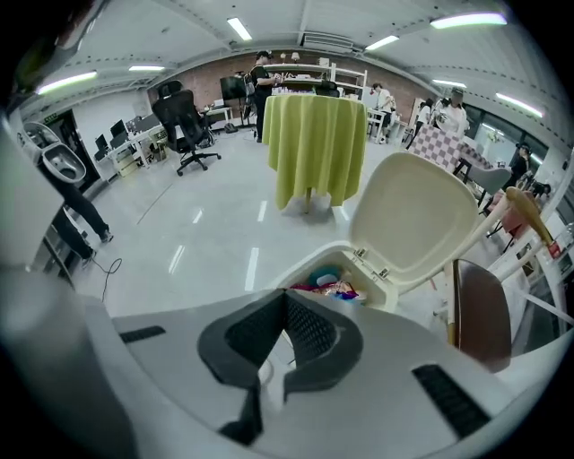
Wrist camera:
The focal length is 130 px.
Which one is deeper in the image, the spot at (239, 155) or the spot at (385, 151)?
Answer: the spot at (385, 151)
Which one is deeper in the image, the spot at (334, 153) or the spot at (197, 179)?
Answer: the spot at (197, 179)
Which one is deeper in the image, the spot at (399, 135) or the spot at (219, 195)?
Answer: the spot at (399, 135)
